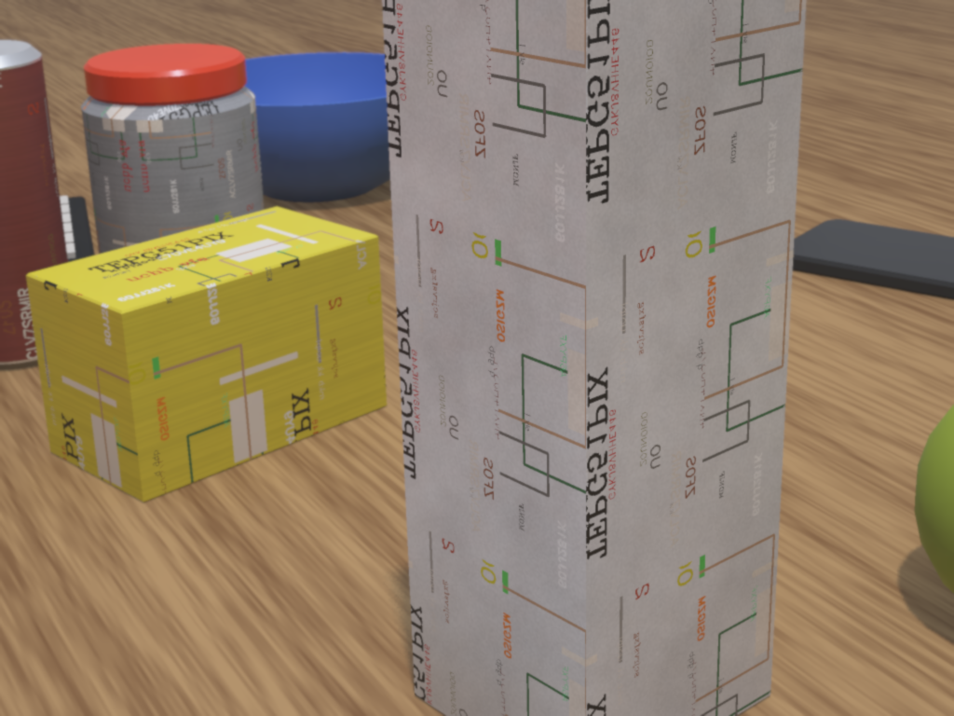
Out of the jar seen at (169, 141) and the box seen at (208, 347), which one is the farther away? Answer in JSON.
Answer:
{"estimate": "jar"}
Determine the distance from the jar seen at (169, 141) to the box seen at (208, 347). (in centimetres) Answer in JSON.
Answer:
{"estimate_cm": 16.4}
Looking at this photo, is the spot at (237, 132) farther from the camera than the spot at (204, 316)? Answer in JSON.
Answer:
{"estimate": true}
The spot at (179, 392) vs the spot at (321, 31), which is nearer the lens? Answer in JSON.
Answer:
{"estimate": "spot at (179, 392)"}
